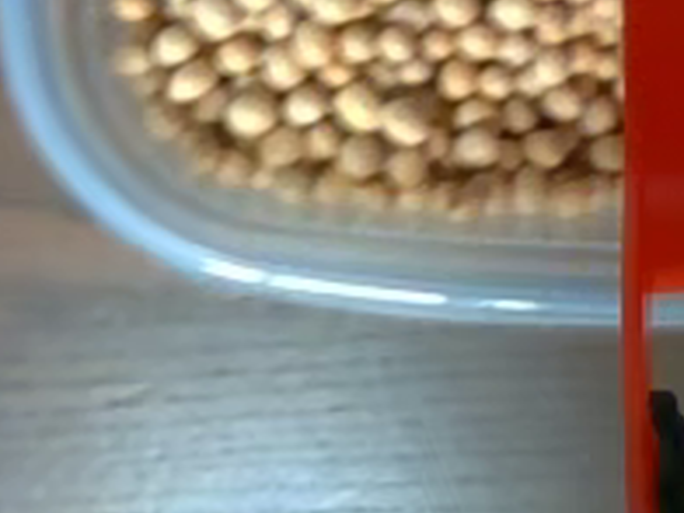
Which is further into the scene, point (36, 312) or point (148, 71)?
(a) point (148, 71) (b) point (36, 312)
Answer:
(b) point (36, 312)
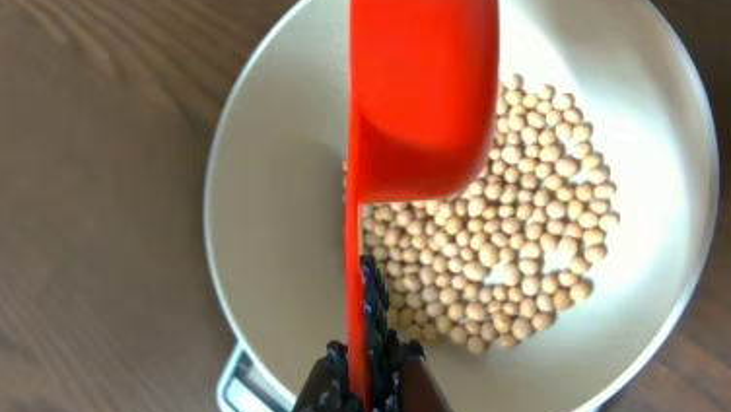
Which is further into the scene, point (181, 280) or point (438, 356)?
(a) point (438, 356) (b) point (181, 280)
Answer:
(b) point (181, 280)
